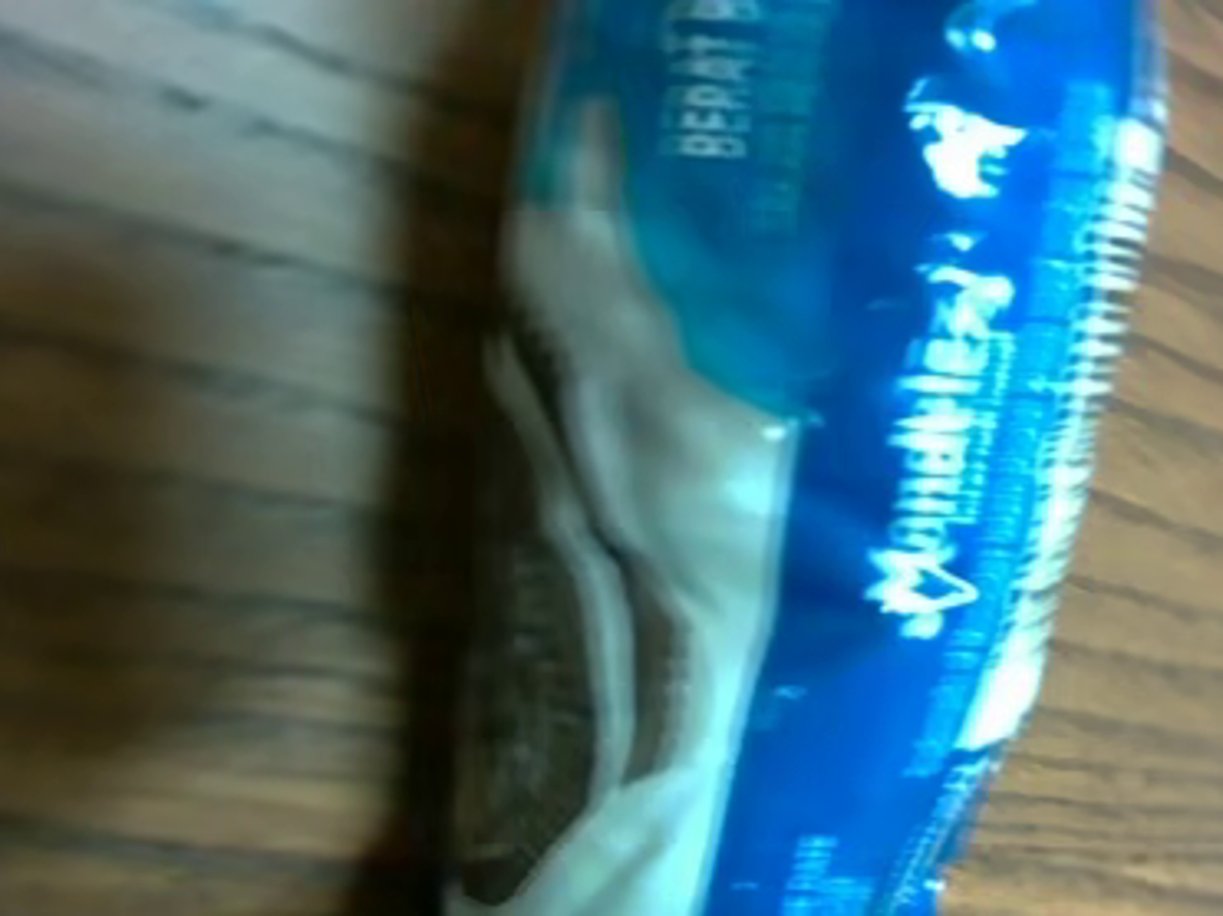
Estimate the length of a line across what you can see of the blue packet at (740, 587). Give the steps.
Physical size ~ 3.8 cm
Edge pixels: (487, 566), (1049, 614)
Size in the image = sqrt((1049 - 487)**2 + (614 - 566)**2) = 564 px
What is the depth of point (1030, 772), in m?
0.13
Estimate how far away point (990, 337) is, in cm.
6.2
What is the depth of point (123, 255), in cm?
7.5
